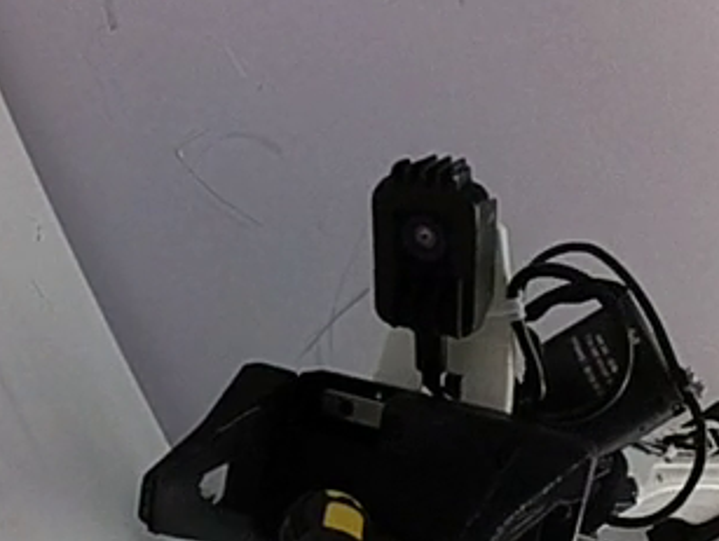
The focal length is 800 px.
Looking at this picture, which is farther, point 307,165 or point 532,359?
point 307,165

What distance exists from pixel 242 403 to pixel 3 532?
0.223m

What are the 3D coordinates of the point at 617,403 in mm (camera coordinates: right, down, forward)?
(102, 51, 302)

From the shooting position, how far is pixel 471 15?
0.643m

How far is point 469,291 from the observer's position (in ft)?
0.821

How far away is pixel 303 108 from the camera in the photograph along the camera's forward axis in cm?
65.8

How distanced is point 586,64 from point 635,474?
36.2 centimetres

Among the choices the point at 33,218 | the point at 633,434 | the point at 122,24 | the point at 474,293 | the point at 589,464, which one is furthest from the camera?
the point at 122,24

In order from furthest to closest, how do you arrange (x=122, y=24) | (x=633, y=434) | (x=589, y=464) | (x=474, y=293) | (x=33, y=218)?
1. (x=122, y=24)
2. (x=33, y=218)
3. (x=633, y=434)
4. (x=474, y=293)
5. (x=589, y=464)

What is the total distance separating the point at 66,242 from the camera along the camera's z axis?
24.66 inches

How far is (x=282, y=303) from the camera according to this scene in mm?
689

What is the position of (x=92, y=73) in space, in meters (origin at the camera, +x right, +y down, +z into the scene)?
(-0.227, -0.172, 0.649)

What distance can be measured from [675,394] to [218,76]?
479 millimetres

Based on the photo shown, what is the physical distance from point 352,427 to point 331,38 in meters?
0.451

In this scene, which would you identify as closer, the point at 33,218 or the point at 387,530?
the point at 387,530

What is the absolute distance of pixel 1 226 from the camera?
527 millimetres

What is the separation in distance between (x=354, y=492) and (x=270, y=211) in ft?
1.423

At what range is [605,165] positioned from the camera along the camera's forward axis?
0.667 meters

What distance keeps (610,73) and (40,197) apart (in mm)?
485

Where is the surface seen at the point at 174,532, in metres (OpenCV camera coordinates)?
(-0.054, 0.076, 0.219)

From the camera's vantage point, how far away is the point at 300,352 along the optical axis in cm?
69.8

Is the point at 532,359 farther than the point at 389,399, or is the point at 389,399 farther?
the point at 532,359

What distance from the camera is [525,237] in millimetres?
679
